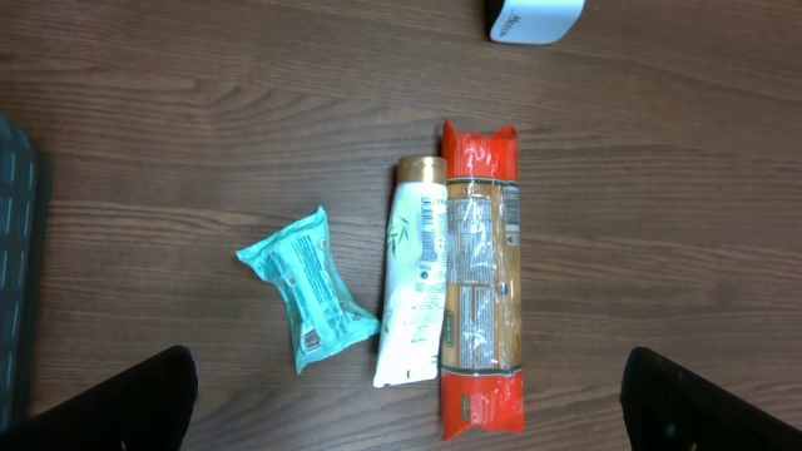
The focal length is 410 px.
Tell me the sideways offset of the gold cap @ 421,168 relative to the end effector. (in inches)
right by 0.7 inches
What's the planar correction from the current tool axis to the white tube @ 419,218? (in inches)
right by 0.6 inches, then down by 3.4 inches
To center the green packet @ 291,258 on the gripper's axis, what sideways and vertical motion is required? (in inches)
left by 3.8 inches, then down by 4.3 inches
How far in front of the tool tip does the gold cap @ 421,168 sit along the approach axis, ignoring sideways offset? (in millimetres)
approximately 290 millimetres
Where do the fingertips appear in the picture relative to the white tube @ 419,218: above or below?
below
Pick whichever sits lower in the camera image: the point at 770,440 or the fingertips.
the point at 770,440
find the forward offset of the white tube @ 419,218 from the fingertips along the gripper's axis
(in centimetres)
approximately 26.7 centimetres
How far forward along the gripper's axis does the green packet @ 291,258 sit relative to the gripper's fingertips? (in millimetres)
approximately 233 millimetres
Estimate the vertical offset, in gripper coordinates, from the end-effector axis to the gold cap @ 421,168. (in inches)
down by 1.8 inches
